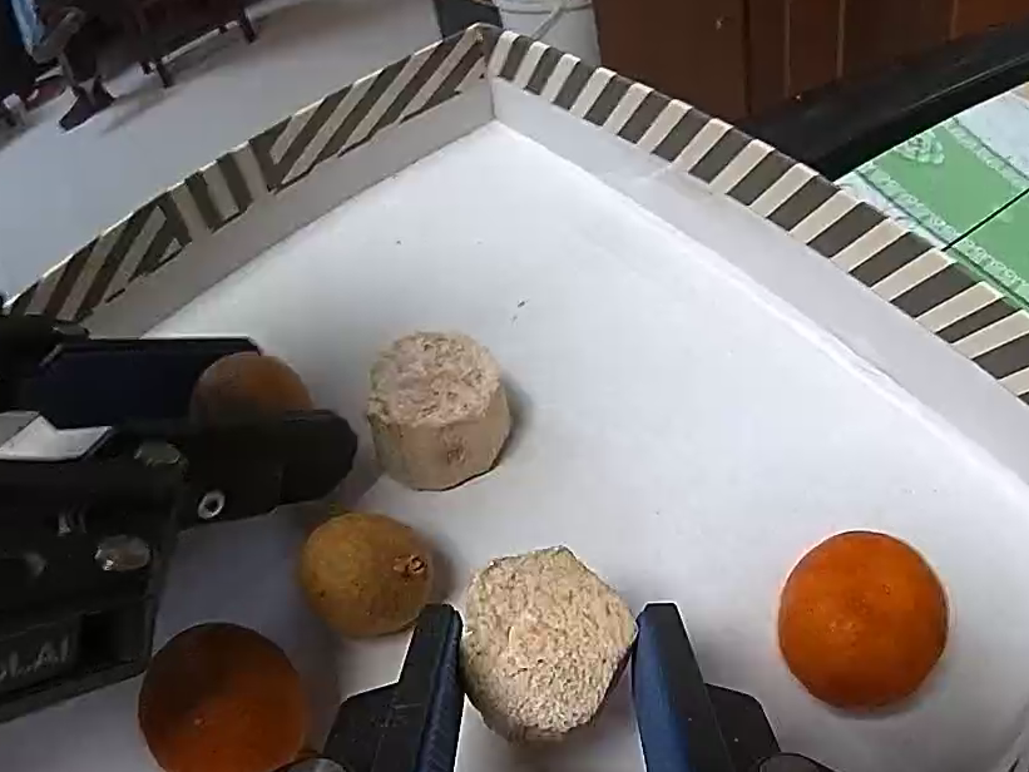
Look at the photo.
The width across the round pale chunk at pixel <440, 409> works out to 0.028 meters.
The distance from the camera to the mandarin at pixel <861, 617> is 0.115 meters.
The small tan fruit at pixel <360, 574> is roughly 0.025 meters across.
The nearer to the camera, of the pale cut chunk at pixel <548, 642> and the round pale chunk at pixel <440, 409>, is the pale cut chunk.
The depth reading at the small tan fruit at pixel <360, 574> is 0.133 meters.
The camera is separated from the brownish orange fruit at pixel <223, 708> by 0.115 meters.
